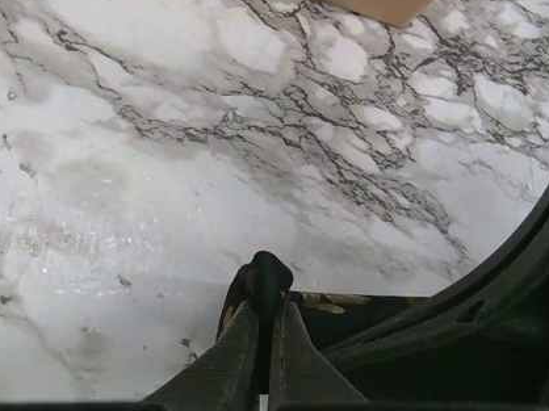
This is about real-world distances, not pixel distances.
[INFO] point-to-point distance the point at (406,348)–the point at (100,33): 16.7 cm.
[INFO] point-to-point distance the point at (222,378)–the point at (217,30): 17.5 cm.
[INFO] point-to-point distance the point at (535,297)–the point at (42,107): 18.1 cm.
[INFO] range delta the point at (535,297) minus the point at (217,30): -10.8 cm.
